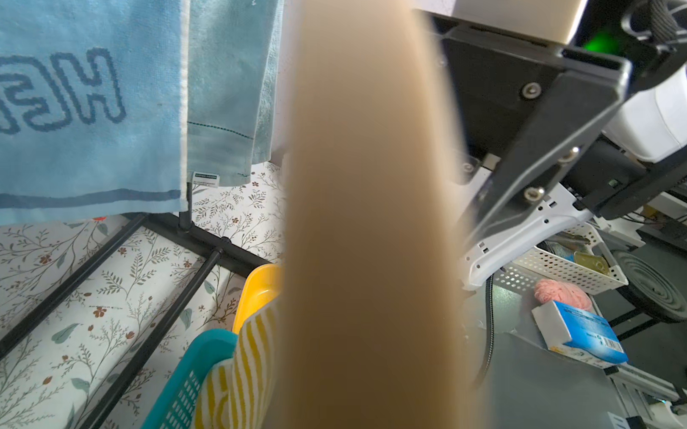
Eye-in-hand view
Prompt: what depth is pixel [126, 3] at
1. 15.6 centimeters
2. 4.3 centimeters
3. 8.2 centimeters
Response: 1

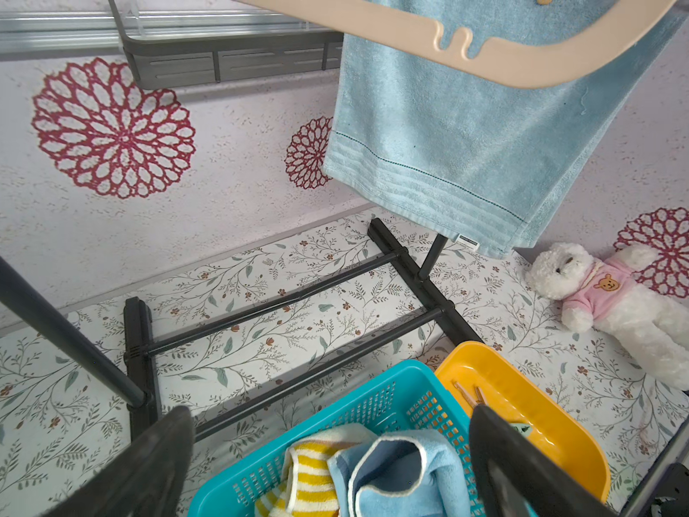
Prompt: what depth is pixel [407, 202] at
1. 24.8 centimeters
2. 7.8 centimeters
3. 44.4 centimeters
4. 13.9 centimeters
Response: 3

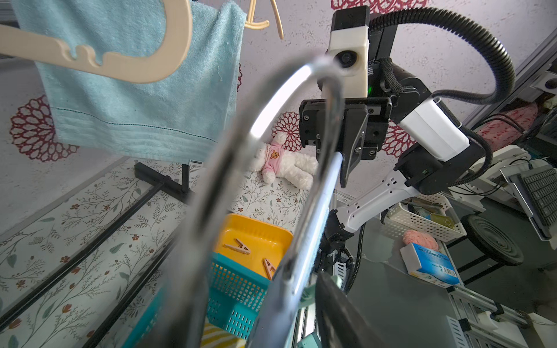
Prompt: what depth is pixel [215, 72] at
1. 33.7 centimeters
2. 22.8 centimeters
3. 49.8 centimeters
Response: 1

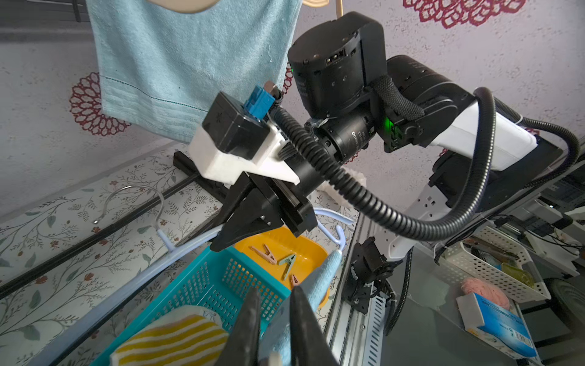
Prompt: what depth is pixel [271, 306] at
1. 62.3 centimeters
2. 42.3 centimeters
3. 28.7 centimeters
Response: 2

